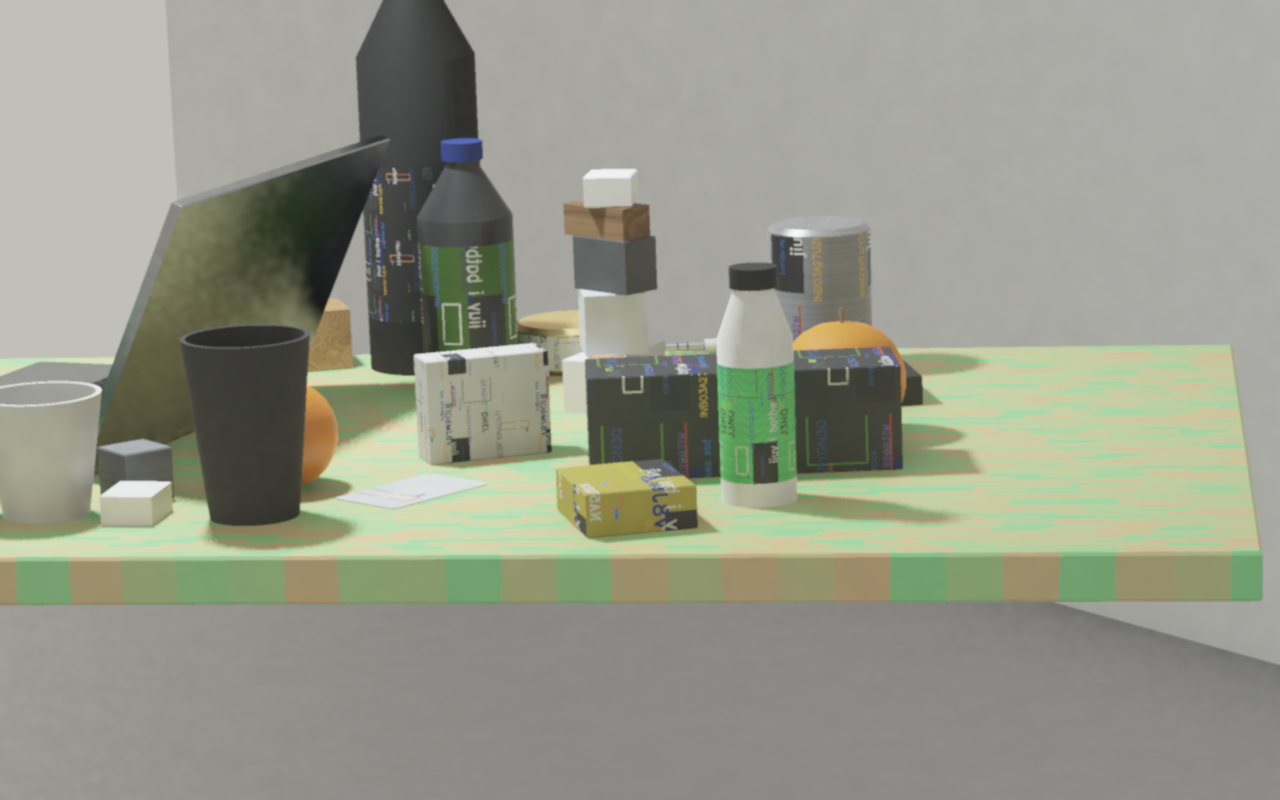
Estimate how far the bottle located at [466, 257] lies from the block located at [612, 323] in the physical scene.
0.4 feet

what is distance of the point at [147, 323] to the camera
8.3 feet

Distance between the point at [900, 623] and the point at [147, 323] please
10.3 feet

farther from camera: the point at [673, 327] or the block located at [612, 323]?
The point at [673, 327]

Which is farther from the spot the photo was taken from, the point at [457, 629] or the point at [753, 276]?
The point at [457, 629]

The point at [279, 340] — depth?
8.1 feet

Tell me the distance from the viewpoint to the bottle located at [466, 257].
9.1 feet

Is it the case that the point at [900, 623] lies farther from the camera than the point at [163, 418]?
Yes

